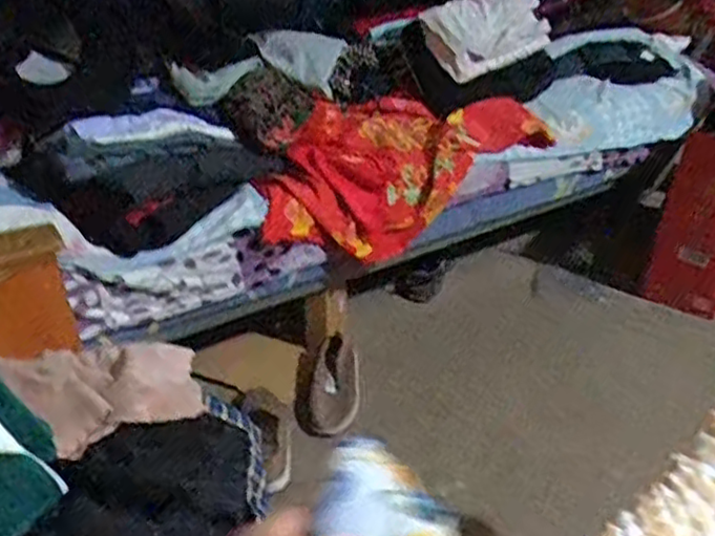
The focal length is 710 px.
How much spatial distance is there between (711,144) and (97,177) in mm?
1368

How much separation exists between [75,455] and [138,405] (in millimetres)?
74

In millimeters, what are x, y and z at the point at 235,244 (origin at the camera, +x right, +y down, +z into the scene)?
(-201, -38, 1184)

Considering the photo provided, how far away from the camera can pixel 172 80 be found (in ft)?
3.927

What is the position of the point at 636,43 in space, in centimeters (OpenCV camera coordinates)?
(60.4, -48.6, 153.3)

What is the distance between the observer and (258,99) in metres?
1.233

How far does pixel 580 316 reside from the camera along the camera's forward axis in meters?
1.647

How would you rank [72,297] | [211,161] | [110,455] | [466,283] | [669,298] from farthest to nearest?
[669,298]
[466,283]
[211,161]
[72,297]
[110,455]

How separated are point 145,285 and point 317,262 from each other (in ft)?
0.988

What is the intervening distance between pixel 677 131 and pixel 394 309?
75.2 cm

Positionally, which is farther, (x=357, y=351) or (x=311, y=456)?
(x=357, y=351)

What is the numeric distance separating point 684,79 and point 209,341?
3.909 feet

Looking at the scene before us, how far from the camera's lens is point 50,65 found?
1141mm

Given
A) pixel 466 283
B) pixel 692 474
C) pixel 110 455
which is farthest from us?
pixel 466 283

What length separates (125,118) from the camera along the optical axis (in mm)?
1143

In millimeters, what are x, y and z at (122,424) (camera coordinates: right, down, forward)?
(-226, 150, 691)

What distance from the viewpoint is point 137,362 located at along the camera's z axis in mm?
791

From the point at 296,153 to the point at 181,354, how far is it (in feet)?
1.579

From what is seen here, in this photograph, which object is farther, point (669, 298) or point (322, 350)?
point (669, 298)

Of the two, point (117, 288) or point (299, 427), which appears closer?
point (117, 288)

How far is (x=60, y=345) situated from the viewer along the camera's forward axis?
2.748 feet

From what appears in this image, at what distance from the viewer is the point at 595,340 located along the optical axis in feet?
5.258

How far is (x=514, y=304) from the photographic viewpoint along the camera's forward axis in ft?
5.370
